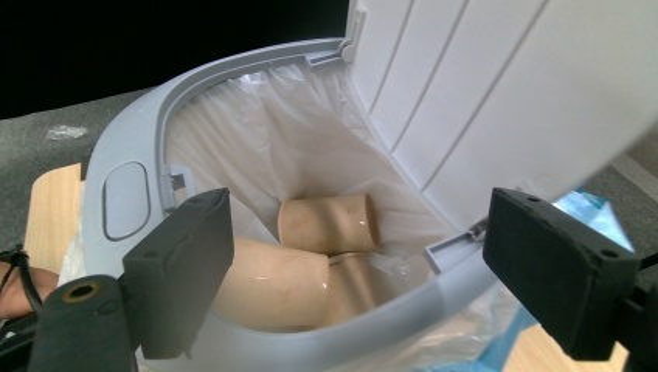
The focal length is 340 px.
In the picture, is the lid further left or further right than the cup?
Right.
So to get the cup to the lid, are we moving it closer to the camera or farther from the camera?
Closer.
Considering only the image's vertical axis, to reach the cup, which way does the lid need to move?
Down.
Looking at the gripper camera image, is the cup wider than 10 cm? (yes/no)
No.
